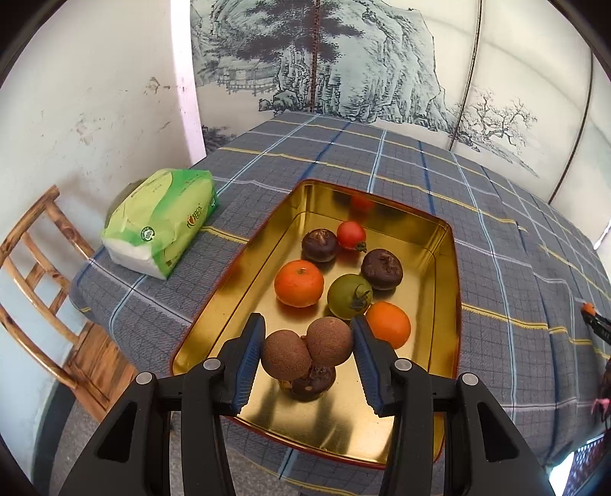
(1) Depth estimate for point (440, 257), please.
Solution: 225 mm
(2) Depth estimate for point (333, 142), please.
Solution: 465 mm
(3) Depth estimate for point (252, 305), please.
Solution: 203 mm
(4) Depth estimate for point (464, 184), please.
Solution: 401 mm
